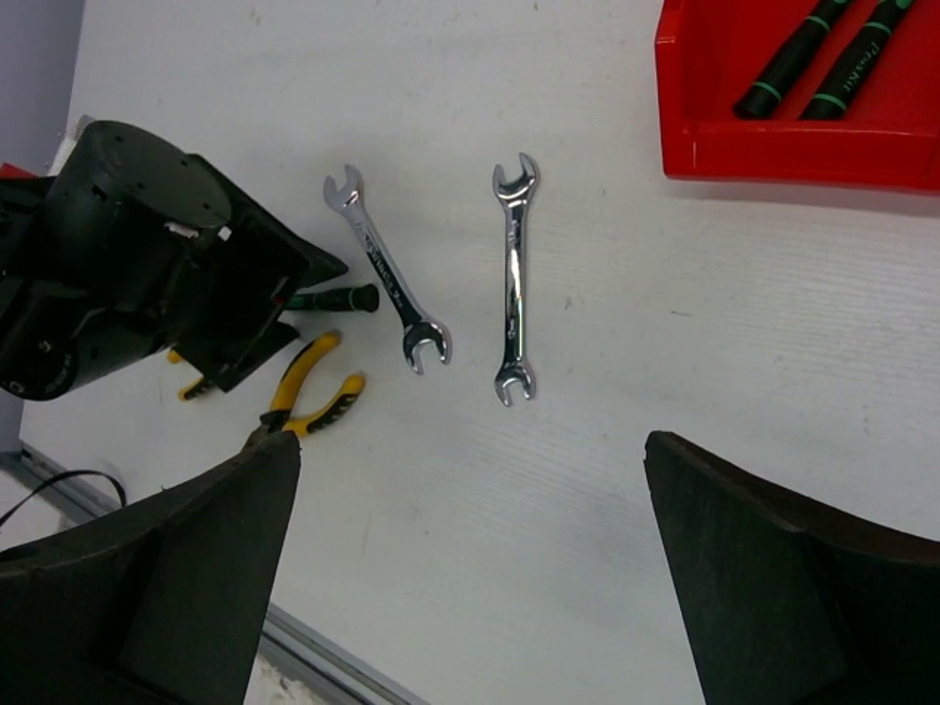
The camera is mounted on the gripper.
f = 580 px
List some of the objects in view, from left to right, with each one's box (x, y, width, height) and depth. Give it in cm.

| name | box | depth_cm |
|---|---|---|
| yellow handled pliers | [245, 332, 121, 116] | 42.9 |
| silver wrench | [323, 164, 129, 211] | 37.7 |
| silver wrench | [492, 153, 47, 254] | 34.9 |
| red plastic tray | [657, 0, 283, 192] | 26.4 |
| black green screwdriver | [734, 0, 118, 120] | 26.2 |
| black green screwdriver | [800, 0, 114, 120] | 25.2 |

